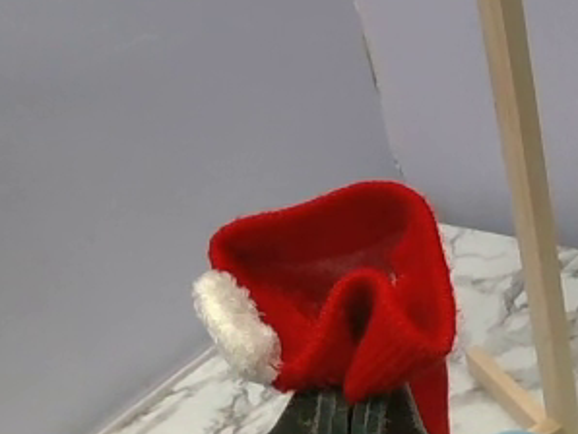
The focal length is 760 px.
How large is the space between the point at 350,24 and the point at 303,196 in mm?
197

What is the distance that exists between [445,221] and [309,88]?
0.787ft

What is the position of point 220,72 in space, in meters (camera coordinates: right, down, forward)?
(-0.063, -0.136, 0.754)

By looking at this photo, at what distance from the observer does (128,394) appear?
0.738 metres

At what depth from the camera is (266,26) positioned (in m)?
0.783

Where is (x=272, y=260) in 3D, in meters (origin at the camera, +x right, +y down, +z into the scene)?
(-0.003, 0.008, 0.147)

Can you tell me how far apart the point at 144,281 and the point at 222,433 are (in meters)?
0.166

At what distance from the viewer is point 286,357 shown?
133mm

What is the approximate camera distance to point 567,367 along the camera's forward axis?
0.451 metres

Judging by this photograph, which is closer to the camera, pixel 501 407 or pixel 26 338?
pixel 501 407

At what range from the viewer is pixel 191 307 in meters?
0.772

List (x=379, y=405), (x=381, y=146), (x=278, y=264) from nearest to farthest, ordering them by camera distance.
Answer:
(x=379, y=405)
(x=278, y=264)
(x=381, y=146)

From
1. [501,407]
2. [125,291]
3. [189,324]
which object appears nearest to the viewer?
[501,407]

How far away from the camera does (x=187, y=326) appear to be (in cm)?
77.2

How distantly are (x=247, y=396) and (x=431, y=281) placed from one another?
587mm

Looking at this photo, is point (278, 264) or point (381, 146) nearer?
point (278, 264)

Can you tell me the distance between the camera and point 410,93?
86.9 cm

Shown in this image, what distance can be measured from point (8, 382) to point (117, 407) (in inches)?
4.25

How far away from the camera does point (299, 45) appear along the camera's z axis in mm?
816

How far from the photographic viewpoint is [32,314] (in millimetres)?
665

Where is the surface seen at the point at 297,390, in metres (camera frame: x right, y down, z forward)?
(0.002, 0.029, 0.127)

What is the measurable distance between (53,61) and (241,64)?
18.8cm

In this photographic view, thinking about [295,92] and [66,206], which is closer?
[66,206]
